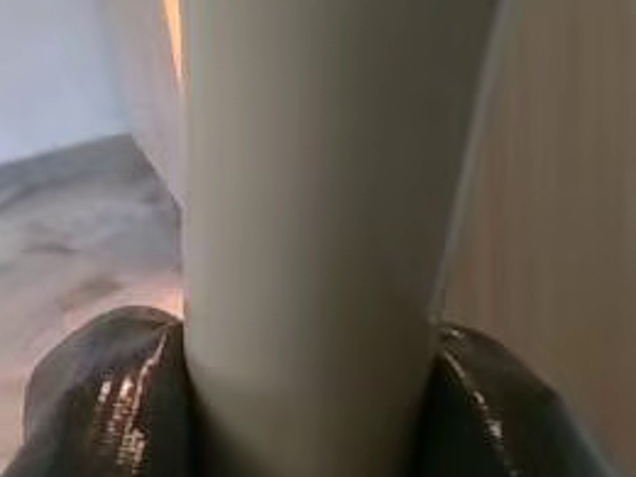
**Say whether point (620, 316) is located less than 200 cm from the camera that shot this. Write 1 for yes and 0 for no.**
1

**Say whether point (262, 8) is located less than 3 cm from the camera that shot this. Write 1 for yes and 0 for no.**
0

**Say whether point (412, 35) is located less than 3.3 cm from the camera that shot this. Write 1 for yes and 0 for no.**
0

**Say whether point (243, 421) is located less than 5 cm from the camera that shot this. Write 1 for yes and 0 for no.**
0

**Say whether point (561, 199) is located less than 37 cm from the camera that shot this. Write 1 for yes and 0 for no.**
0

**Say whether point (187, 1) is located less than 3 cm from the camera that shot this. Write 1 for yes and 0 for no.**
0

